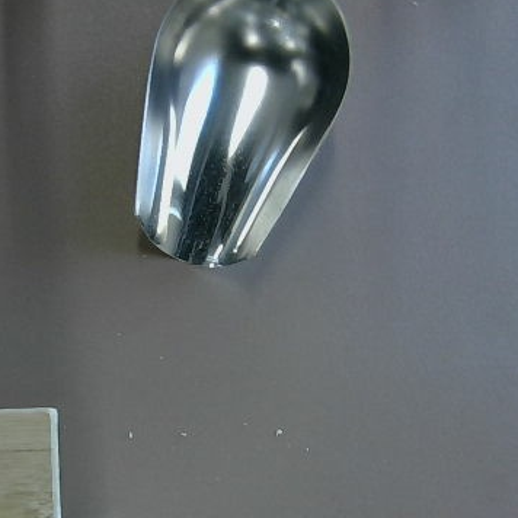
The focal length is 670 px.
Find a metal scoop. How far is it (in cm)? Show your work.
Pixel: (249, 69)
Edge pixels: (146, 110), (325, 132)
Apparent size = sqrt((325 - 146)**2 + (132 - 110)**2) = 180 px
Physical size ~ 9.0 cm
Depth = focal length * physical size / apparent size = 670 * 9.0 / 180 = 33.5 cm
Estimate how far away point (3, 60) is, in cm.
37.1
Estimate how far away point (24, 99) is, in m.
0.371
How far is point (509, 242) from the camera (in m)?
0.371
